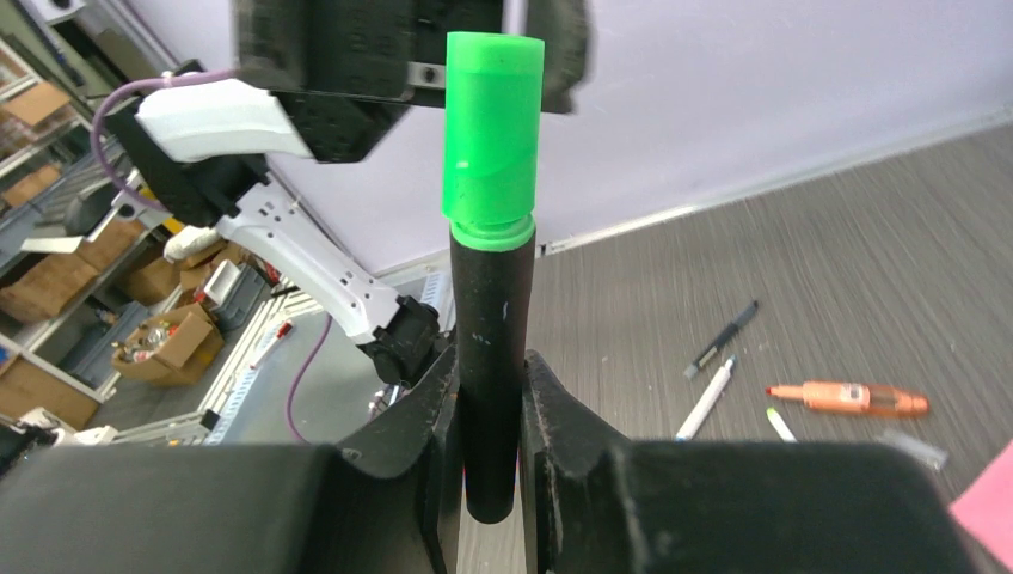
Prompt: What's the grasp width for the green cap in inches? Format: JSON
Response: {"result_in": 0.6}

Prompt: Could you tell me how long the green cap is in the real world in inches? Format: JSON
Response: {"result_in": 1.4}

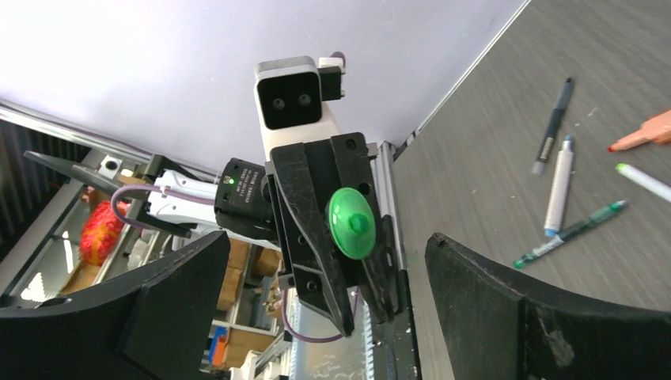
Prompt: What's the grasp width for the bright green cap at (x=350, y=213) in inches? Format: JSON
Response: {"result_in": 0.8}

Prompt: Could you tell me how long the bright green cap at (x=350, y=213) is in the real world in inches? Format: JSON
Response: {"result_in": 1.3}

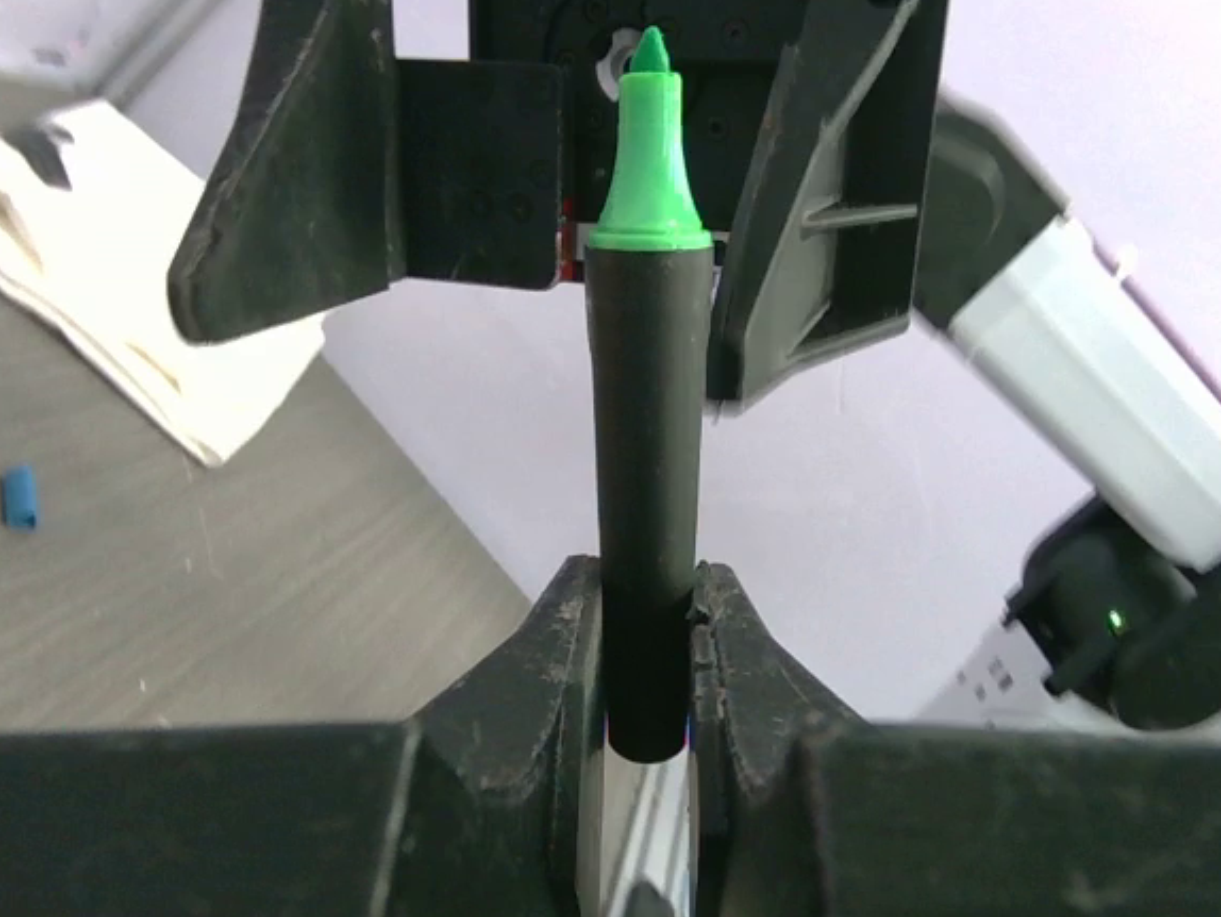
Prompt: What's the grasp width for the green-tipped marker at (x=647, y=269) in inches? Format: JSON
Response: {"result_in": 0.5}

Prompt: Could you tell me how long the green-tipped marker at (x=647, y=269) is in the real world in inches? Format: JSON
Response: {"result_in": 3.9}

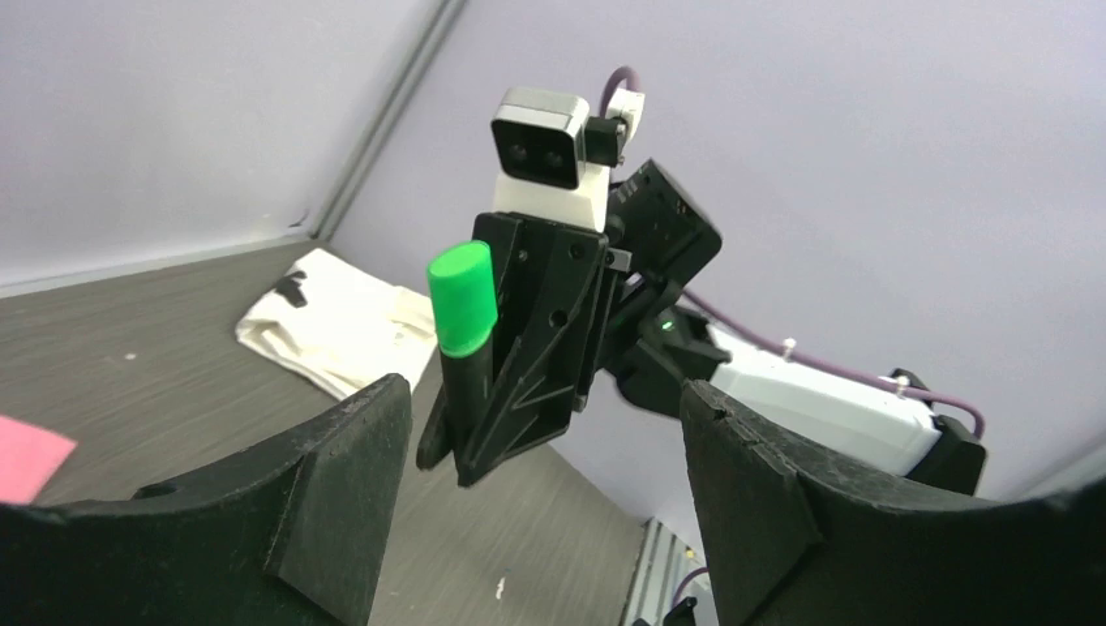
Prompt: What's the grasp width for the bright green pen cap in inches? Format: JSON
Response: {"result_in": 0.8}

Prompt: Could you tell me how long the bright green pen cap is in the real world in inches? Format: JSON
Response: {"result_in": 1.5}

